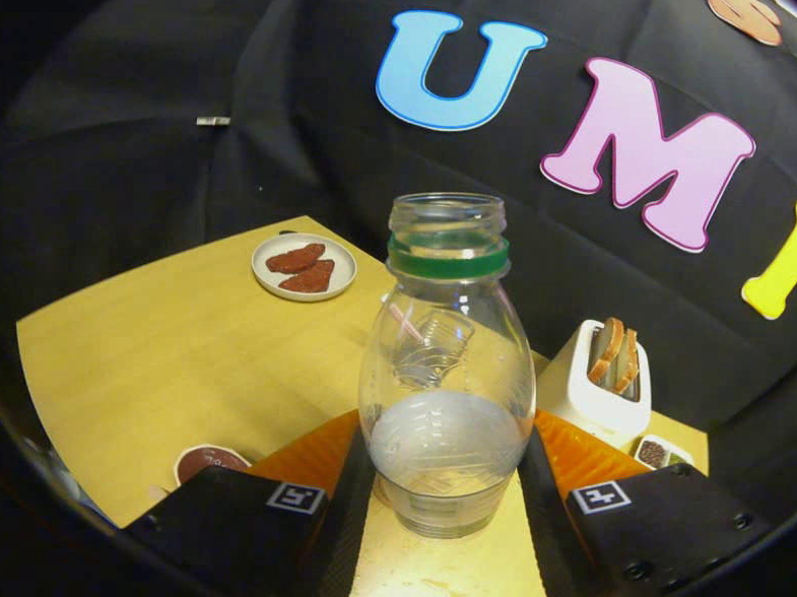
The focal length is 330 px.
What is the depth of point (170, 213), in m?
0.721
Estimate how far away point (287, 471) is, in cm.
8.1
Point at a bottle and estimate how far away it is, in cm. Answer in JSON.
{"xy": [448, 379], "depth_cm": 8.9}
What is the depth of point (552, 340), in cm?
65.3
